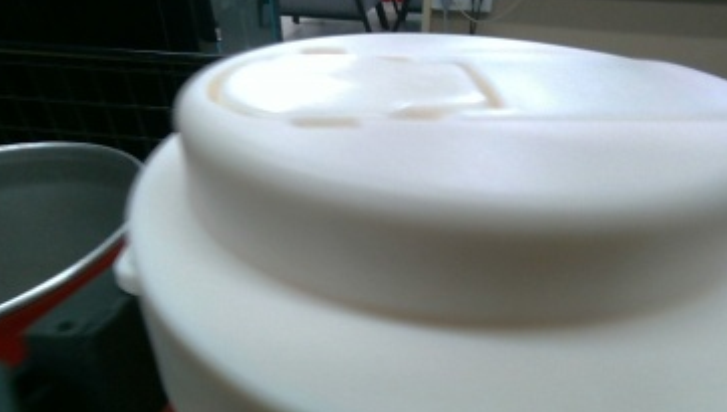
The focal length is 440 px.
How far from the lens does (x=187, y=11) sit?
46.02 inches

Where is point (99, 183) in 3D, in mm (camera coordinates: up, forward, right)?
(7, 140, -83)

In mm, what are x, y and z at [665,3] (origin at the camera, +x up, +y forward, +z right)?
(558, 1164, 830)

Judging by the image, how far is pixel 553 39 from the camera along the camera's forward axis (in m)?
1.261

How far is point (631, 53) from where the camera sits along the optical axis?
4.084 feet

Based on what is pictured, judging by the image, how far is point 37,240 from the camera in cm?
14.6

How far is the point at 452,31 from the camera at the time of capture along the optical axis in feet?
4.239

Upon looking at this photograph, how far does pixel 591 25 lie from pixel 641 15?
131 millimetres

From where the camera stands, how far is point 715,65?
48.16 inches

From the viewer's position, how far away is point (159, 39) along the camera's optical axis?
112.4 cm

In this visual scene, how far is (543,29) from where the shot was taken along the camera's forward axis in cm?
125.2

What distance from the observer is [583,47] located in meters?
1.259

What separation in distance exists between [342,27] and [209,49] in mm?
1970

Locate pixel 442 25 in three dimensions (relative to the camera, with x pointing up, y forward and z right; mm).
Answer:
(534, 1287, 235)
